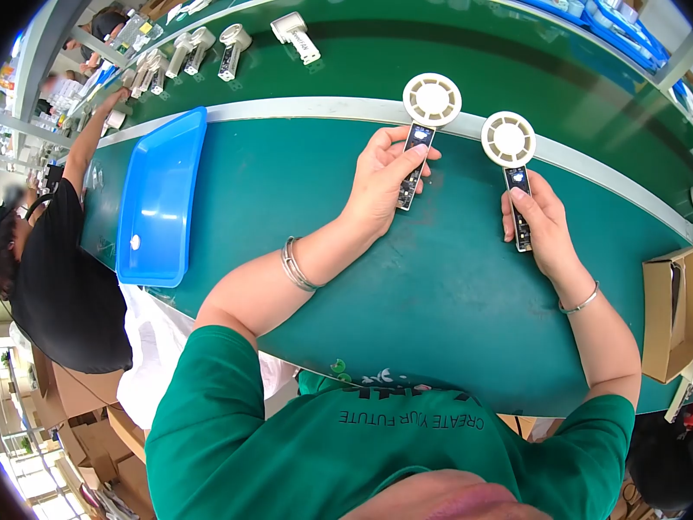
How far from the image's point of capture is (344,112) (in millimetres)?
349

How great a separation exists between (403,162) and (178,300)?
0.42 metres

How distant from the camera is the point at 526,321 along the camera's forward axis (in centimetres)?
27.1

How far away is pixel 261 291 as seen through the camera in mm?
289

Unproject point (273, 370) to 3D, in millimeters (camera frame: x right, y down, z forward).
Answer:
(-247, 367, 812)

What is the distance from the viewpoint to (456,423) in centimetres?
20.3

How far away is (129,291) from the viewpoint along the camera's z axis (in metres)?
0.48

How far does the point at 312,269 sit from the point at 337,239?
0.143ft

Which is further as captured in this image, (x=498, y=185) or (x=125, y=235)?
(x=125, y=235)

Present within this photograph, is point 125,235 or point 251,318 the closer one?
point 251,318

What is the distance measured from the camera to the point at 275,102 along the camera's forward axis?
14.93 inches

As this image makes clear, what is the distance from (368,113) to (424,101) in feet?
0.43

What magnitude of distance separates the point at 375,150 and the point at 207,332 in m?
0.27

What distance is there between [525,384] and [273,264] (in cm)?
35.6

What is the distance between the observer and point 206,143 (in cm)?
41.1

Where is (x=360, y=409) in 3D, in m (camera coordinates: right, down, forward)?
(0.011, 0.140, 0.222)

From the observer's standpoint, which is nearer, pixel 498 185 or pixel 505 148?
pixel 505 148

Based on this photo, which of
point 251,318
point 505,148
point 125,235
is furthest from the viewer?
point 125,235

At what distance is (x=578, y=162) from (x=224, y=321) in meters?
0.52

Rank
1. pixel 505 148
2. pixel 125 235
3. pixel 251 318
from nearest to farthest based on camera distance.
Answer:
pixel 505 148 → pixel 251 318 → pixel 125 235

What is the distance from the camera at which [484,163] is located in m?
0.30

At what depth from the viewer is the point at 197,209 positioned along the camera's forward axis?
401 millimetres

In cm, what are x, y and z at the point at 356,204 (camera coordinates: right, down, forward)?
(1.0, -5.7, 26.6)
